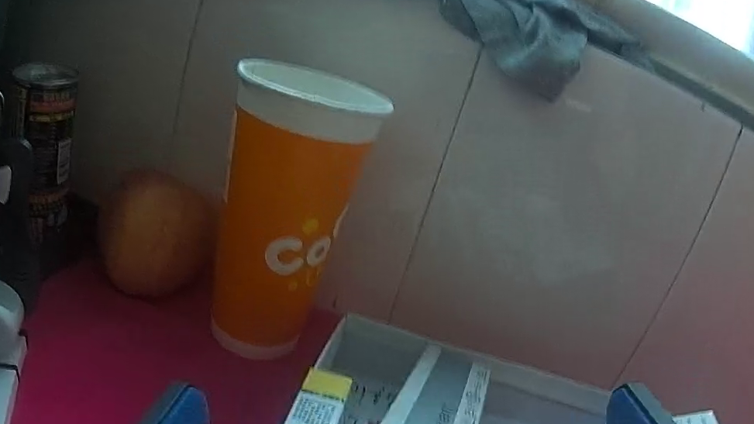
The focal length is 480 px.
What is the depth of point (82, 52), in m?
0.297
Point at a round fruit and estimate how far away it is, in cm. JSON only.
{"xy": [154, 232], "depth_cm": 26.5}
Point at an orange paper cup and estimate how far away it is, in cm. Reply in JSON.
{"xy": [290, 217], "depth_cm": 23.7}
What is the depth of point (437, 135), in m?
0.302
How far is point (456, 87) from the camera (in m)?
0.289
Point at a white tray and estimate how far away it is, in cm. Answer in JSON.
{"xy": [336, 341], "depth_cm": 28.1}
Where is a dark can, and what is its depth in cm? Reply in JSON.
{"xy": [46, 139], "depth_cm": 24.4}
